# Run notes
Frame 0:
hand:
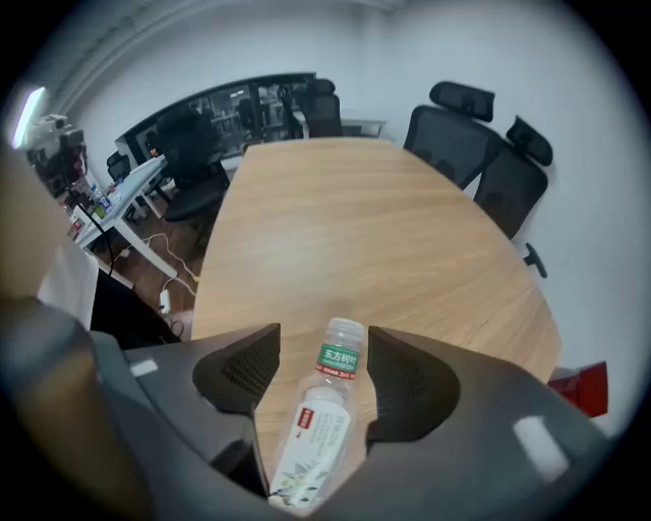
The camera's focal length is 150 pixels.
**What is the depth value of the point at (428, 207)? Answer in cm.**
41.2

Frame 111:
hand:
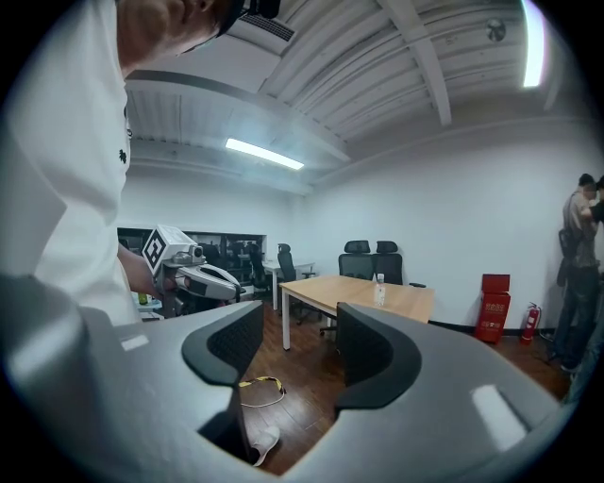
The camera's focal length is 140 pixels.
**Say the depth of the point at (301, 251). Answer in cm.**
290.4

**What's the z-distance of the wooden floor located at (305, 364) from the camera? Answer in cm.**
92.4

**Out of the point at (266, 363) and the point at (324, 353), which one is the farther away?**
point at (324, 353)

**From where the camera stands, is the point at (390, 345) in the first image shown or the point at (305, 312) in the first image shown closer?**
point at (390, 345) in the first image shown

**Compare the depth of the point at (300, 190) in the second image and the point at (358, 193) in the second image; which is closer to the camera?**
point at (358, 193) in the second image

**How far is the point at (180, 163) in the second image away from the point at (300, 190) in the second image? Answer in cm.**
203.9

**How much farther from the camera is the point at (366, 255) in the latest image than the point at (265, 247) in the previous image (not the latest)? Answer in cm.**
123.1

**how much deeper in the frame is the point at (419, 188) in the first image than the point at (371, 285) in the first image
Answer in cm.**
19.6

